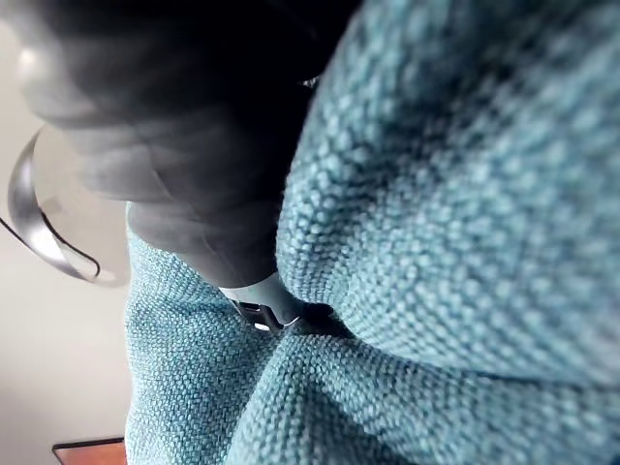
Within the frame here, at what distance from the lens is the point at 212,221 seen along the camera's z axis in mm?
65

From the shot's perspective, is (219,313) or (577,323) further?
(219,313)

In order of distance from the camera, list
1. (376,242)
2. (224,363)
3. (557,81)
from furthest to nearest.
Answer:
(224,363), (376,242), (557,81)

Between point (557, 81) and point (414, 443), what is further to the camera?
point (414, 443)

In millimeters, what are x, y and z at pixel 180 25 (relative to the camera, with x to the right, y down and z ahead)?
(-17, -30, 40)

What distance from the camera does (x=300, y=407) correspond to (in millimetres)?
66

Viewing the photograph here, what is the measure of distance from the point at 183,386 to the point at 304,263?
52mm

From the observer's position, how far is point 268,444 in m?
0.06

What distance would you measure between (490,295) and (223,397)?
0.07 m

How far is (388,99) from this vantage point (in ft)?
0.15

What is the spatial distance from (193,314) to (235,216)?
4.7 centimetres

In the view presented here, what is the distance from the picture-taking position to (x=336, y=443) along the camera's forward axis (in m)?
0.06

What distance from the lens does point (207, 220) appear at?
64 mm

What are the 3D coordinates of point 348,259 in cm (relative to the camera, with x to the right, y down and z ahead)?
(1.0, 0.3, 6.4)

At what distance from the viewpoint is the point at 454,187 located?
4.8 centimetres

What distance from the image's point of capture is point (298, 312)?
0.08m

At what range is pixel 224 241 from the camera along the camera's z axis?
0.223ft

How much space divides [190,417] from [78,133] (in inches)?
2.86

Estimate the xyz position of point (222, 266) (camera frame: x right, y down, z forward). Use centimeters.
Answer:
(-2.0, 0.6, 7.2)

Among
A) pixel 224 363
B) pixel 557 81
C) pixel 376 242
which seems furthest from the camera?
pixel 224 363

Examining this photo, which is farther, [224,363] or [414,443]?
[224,363]

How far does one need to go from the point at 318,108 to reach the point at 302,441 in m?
0.07

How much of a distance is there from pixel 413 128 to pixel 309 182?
0.78 inches
